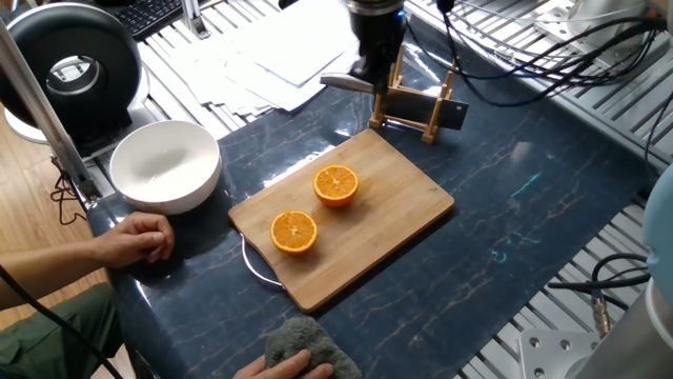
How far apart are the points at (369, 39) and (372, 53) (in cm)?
2.7
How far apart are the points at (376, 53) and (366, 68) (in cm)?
2.7
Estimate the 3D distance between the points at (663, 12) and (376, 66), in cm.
39.5
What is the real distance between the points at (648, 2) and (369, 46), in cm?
35.2
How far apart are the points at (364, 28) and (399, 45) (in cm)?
10.8
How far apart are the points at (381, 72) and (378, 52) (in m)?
0.04
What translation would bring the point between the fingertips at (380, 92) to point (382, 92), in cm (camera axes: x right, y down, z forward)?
0.2, 0.3, -1.3
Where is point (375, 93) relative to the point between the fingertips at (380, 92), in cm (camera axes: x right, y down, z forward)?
-0.8, 0.4, -1.3
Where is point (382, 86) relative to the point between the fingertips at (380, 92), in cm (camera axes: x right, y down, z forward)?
0.1, -0.4, -2.2
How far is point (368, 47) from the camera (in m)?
0.66
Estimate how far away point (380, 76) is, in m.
0.73
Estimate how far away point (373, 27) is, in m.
0.64
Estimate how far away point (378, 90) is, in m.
0.76
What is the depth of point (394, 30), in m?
0.65
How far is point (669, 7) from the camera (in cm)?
35.7
